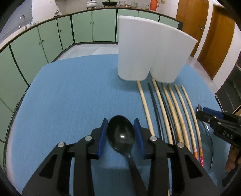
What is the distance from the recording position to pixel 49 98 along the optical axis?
0.14 metres

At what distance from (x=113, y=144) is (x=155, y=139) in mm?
49

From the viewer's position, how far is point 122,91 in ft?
0.54

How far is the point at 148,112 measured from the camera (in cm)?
13.8

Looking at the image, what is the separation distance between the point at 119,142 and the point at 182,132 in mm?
105

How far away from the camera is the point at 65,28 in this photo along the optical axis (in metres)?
1.09

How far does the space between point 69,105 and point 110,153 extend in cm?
10.2

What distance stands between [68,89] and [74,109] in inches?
1.99

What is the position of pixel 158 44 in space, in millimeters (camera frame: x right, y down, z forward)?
(54, -79, 110)

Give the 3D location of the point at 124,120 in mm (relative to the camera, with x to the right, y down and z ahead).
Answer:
(4, 27, 111)

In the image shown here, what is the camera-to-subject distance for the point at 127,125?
0.11 m

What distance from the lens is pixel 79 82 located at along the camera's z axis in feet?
0.57

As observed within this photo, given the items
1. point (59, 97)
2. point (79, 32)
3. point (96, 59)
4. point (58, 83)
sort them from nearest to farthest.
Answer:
point (59, 97) → point (58, 83) → point (96, 59) → point (79, 32)

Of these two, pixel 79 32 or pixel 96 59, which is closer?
pixel 96 59

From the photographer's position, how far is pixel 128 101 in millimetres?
152

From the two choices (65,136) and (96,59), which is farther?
(96,59)

